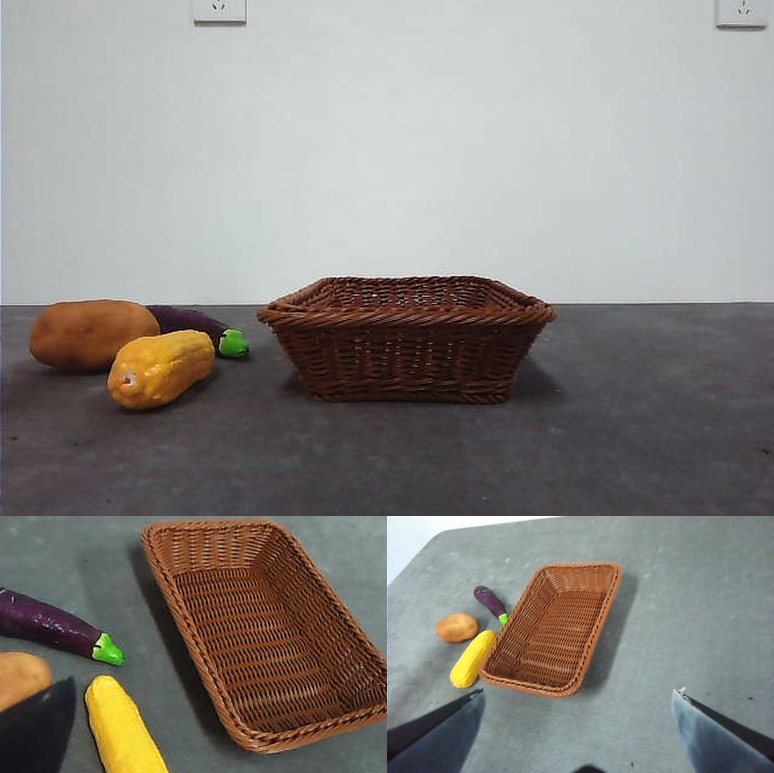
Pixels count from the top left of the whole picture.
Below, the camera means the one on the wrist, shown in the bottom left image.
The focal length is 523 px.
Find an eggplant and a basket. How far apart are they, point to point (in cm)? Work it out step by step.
Eggplant: pixel (21, 616), depth ≈ 47.2 cm
Basket: pixel (269, 626), depth ≈ 60.4 cm
Difference across the image ≈ 22.8 cm
Depth difference = 60.4 - 47.2 = 13.2 cm
Distance = √(difference across the image² + depth difference²) = √(22.8² + 13.2²) = 26.3 cm
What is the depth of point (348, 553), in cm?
78.2
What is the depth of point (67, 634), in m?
0.482
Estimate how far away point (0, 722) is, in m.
0.103
